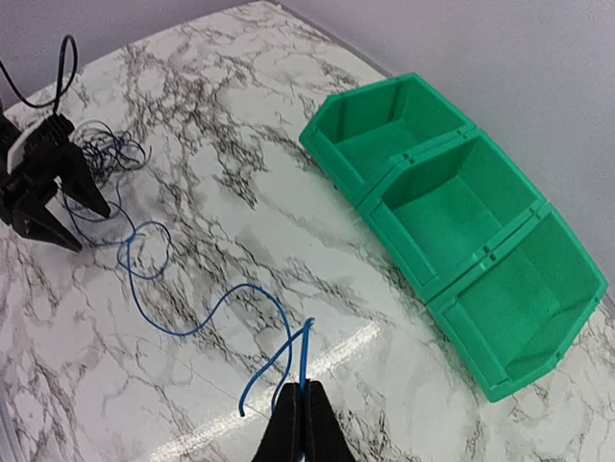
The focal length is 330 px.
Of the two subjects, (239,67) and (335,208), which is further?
(239,67)

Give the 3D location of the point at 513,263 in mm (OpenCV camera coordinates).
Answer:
(258, 42, 342)

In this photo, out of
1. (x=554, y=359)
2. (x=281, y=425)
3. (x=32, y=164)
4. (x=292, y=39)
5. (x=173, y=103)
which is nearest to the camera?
(x=281, y=425)

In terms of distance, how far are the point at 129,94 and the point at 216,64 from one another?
0.536 feet

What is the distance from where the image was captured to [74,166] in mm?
284

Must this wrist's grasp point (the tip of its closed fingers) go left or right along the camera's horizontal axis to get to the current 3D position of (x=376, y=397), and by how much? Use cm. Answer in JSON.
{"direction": "right", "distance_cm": 7.0}

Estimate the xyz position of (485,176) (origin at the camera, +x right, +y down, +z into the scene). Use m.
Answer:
(0.228, -0.063, 0.359)

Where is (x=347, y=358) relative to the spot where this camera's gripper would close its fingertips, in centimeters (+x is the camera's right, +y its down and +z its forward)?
(4.4, 7.0, 20.0)

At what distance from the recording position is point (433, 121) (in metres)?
0.400

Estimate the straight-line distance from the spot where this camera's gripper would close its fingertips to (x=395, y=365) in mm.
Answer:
230

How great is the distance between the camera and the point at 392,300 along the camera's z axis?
0.323 metres

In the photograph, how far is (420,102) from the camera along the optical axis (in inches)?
15.93

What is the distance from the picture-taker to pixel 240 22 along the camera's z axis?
62.3 centimetres

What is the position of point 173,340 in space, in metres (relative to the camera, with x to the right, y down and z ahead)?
(-0.123, 0.109, 0.297)

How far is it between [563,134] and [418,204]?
0.733 ft

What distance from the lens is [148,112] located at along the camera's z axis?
1.525 ft

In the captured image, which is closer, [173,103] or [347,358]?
[347,358]

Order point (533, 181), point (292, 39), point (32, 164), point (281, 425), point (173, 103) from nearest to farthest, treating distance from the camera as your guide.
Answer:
point (281, 425), point (32, 164), point (533, 181), point (173, 103), point (292, 39)

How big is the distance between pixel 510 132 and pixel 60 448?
67.6 cm

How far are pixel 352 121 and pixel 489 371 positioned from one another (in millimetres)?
327

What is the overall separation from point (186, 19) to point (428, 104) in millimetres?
645

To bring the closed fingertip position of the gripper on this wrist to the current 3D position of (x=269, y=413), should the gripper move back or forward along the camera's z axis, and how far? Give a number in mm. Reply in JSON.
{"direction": "forward", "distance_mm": 173}

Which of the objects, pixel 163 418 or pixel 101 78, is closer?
pixel 163 418

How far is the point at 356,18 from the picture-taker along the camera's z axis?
0.535 meters

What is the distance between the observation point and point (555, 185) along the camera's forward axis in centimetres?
36.1

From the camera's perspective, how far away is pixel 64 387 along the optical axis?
26.0cm

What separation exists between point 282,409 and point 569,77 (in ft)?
1.449
